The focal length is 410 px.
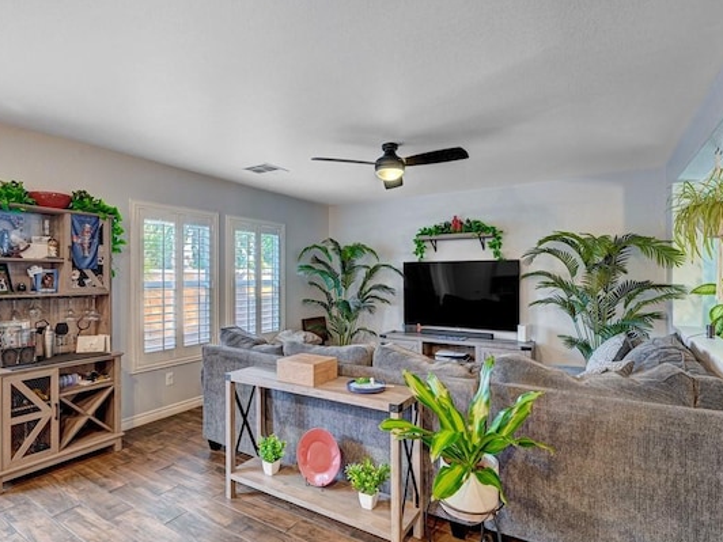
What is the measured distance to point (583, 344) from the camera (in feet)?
14.5

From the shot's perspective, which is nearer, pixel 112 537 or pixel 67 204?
pixel 112 537

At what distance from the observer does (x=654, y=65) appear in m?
2.23

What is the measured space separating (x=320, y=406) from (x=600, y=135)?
119 inches

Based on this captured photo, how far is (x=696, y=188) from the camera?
306 centimetres

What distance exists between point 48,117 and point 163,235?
55.7 inches

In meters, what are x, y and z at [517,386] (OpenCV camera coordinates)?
(0.78, 0.59, 2.07)

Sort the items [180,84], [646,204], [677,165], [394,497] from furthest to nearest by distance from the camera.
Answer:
[646,204] > [677,165] > [180,84] > [394,497]

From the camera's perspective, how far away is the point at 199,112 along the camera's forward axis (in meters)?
2.75

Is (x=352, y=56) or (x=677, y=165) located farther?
(x=677, y=165)

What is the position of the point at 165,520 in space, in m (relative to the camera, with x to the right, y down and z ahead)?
(-1.13, 1.43, 2.28)

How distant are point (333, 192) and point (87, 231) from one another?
289 centimetres

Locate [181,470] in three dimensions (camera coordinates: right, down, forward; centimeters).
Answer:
(-130, 144, 288)

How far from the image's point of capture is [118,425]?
3178 millimetres

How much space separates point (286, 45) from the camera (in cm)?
198

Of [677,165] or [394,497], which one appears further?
[677,165]

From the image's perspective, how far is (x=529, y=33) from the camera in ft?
6.30

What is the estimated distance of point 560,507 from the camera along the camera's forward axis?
75.7 inches

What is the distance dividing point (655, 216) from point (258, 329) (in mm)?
4713

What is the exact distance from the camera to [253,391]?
2.82 meters

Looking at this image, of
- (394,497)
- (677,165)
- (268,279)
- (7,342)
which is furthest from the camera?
(268,279)

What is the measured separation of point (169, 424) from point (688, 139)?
502 cm

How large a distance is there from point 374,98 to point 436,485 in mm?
2191
